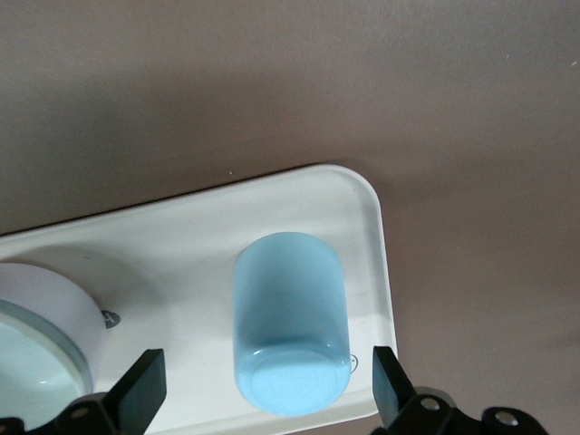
The range from the camera to the spot at (x=523, y=185) is two hundred twenty-seven millimetres.
Relative to the camera, the spot at (x=351, y=75) sits at a depth of one hundred ninety-three millimetres.
From the look of it, the spot at (x=93, y=326) is two hundred twenty millimetres from the camera.
The spot at (x=36, y=409) appears at a camera distance of one hundred ninety-five millimetres.
Measured from the camera, the farther of the spot at (x=304, y=282) and the spot at (x=396, y=252) is the spot at (x=396, y=252).
The direct distance between the spot at (x=36, y=409) and the spot at (x=444, y=96) works out to two hundred ninety millimetres.
The spot at (x=444, y=96) lies at roughly two hundred millimetres from the camera.
